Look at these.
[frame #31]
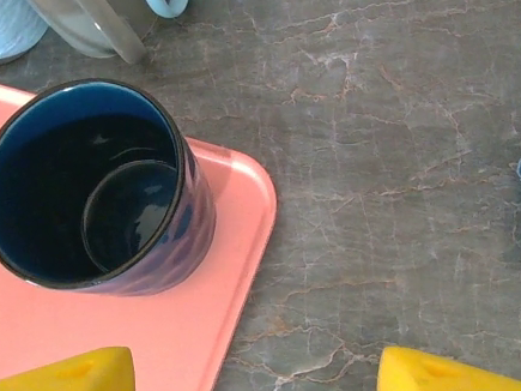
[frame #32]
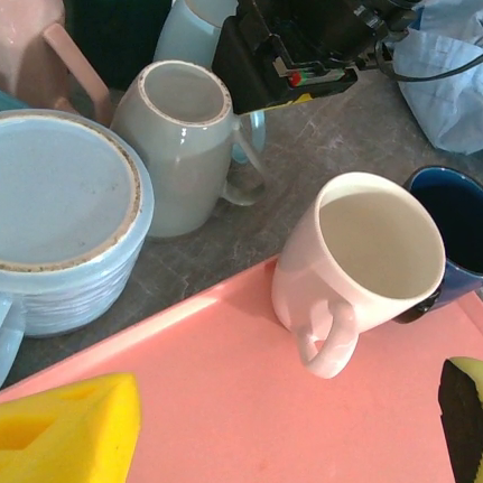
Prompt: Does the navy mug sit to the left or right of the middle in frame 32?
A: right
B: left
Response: A

